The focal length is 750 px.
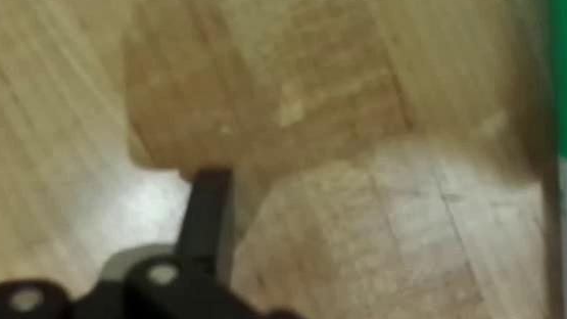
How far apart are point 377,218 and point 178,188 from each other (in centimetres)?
4.2

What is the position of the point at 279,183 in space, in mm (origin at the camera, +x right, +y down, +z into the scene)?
(-1, 5, 155)

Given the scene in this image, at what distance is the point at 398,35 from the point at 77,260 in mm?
82

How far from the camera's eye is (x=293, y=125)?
151 millimetres

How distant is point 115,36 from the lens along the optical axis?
0.145 meters

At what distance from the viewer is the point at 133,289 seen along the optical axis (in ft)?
0.365

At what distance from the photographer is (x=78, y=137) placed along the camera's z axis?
0.152 m

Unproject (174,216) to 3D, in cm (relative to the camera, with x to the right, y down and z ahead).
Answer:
(-2.3, 1.2, 15.8)

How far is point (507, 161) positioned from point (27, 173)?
9.9cm

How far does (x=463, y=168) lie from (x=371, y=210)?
0.069ft

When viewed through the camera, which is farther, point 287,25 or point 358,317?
point 358,317

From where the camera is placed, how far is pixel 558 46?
13.7 cm

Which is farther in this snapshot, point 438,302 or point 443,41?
point 438,302

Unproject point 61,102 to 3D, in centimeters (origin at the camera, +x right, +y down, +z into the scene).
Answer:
(-4.4, -1.1, 14.9)

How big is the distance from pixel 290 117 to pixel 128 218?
41 mm

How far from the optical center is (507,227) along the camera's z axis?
0.521 ft

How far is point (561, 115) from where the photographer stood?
5.58 inches

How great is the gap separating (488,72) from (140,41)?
0.069m

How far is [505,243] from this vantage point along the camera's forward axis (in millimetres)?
160

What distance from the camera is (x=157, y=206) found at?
157 millimetres

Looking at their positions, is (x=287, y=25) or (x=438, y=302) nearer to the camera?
(x=287, y=25)
